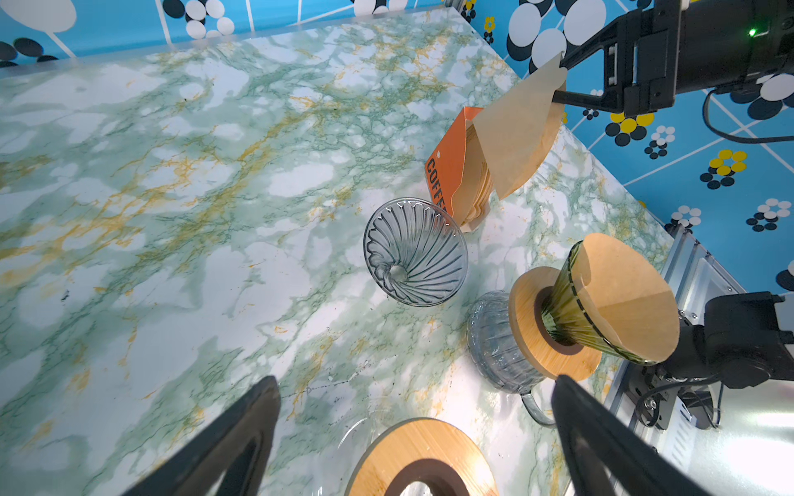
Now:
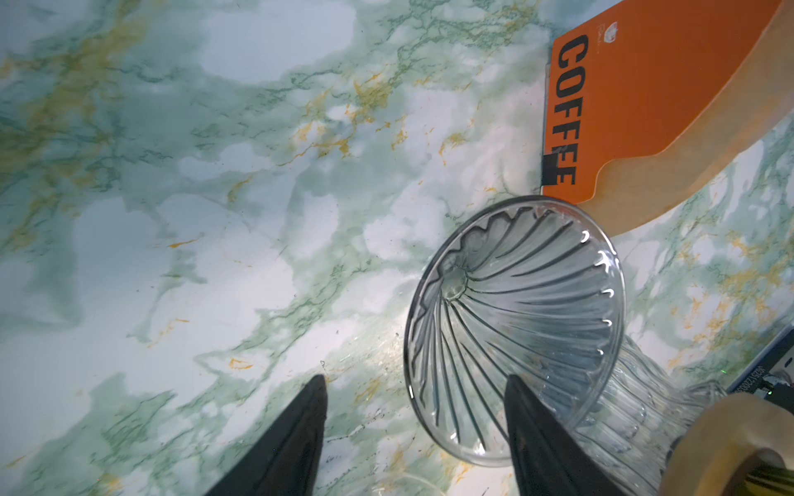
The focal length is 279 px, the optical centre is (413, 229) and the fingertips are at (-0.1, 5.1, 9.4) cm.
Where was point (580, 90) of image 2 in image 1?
[437, 177]
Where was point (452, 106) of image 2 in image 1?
[382, 194]
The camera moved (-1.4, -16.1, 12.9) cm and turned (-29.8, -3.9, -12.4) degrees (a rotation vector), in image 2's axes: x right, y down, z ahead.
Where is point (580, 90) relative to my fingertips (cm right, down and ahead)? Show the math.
Same point in image 1: (437, 177)
Lens distortion: small
Without the rotation = (437, 177) rotated by (29.8, 3.9, 12.4) degrees = (499, 4)
Shift in y = 4 - 90 = -86 px
Pixels from centre = 4 - 229 = -225 px
Depth = (focal length * move down - pixels from centre * move ahead) / shift = (279 * (-16.1) - (-225) * 12.9) / (-86) = (-4491.9 - (-2902.5)) / (-86) = -1589.4 / (-86) = 18.5 cm
Right of the camera ~ 11.0 cm
Down from the camera ~ -8.6 cm
From the fingertips = (right, down, depth) - fingertips = (11.0, -8.6, 18.5) - (-0.1, 5.1, 9.4) = (11.1, -13.7, 9.1) cm
Would the fingertips close on that exact spot? no
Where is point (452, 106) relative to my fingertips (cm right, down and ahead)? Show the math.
Same point in image 1: (382, 194)
Lens distortion: small
Without the rotation = (382, 194) rotated by (29.8, 3.9, 12.4) degrees = (425, 15)
Shift in y = 15 - 106 = -91 px
Pixels from centre = 15 - 229 = -214 px
Depth = (focal length * move down - pixels from centre * move ahead) / shift = (279 * (-16.1) - (-214) * 12.9) / (-91) = (-4491.9 - (-2760.6)) / (-91) = -1731.3 / (-91) = 19.0 cm
Right of the camera ~ 2.6 cm
Down from the camera ~ -7.8 cm
From the fingertips = (right, down, depth) - fingertips = (2.6, -7.8, 19.0) - (-0.1, 5.1, 9.4) = (2.7, -12.9, 9.6) cm
Would the fingertips close on that exact spot? no
